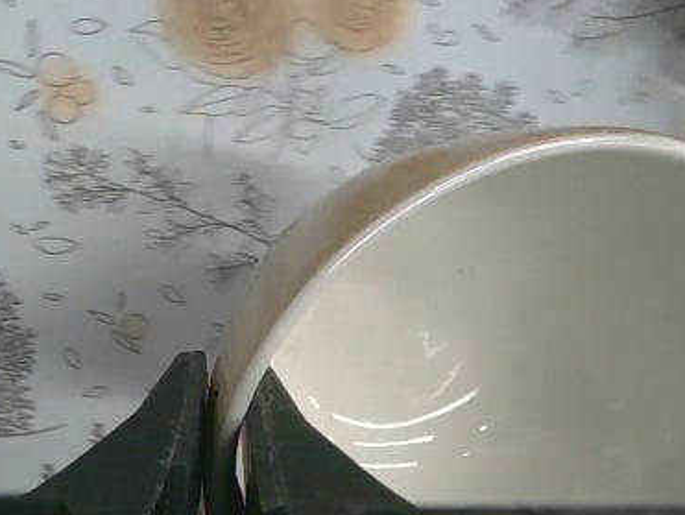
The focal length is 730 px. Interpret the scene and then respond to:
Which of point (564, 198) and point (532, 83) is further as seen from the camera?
point (532, 83)

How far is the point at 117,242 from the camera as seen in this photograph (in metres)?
0.193

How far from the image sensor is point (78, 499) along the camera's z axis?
0.072 m

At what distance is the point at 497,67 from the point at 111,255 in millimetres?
140

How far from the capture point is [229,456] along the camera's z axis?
0.357 ft

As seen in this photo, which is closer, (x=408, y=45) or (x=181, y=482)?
(x=181, y=482)

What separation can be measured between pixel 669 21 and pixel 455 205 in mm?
171

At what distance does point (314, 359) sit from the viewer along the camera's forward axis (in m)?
0.175

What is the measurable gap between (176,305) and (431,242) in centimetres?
7.7

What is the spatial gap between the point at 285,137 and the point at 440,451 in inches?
3.84

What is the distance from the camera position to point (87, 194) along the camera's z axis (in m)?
0.187

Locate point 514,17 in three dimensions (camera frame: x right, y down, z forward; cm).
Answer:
(5.5, -7.8, 24.9)

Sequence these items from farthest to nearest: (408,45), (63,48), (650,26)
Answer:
(650,26) > (408,45) > (63,48)

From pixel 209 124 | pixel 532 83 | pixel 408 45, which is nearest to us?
pixel 209 124

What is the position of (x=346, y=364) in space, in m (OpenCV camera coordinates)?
(0.001, 0.026, 0.180)

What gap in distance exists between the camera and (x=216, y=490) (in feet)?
0.358

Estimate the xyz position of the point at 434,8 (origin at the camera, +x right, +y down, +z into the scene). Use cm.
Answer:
(2.8, -7.7, 23.3)

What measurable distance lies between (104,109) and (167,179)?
0.083 ft

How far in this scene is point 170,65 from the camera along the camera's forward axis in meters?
0.193

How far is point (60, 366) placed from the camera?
189mm

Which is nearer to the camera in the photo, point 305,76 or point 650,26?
point 305,76

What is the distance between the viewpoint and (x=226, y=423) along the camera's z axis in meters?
0.108

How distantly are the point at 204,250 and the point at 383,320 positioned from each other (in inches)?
2.30
